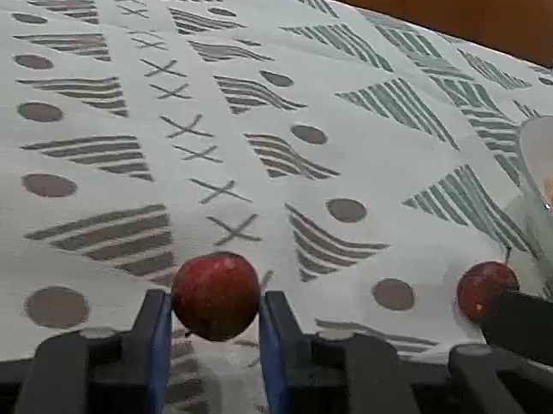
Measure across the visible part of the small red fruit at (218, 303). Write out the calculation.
Actual size ≈ 2.2 cm
Endpoints: (205, 255), (228, 339)
Size in pixels = √((228 - 205)² + (339 - 255)²) = 87 px
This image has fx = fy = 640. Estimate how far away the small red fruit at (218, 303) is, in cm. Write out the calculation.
Depth = focal length × actual size / size in pixels = 640 × 2.2 / 87 = 16.2 cm
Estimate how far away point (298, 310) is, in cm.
20.5
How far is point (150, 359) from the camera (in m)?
0.103
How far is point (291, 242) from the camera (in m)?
0.225
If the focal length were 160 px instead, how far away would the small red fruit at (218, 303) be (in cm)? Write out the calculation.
Depth = focal length × actual size / size in pixels = 160 × 2.2 / 87 = 4.0 cm
